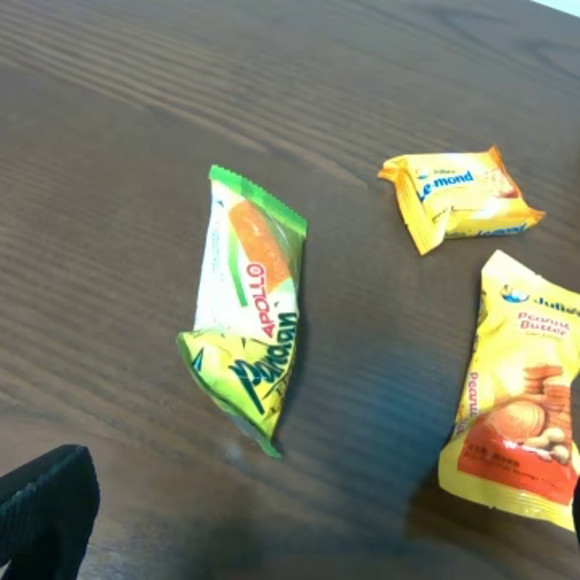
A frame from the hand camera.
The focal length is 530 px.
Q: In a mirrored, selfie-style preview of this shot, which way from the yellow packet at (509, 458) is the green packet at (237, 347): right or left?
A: Right.
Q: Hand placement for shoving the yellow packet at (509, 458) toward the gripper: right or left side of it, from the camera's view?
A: Right.
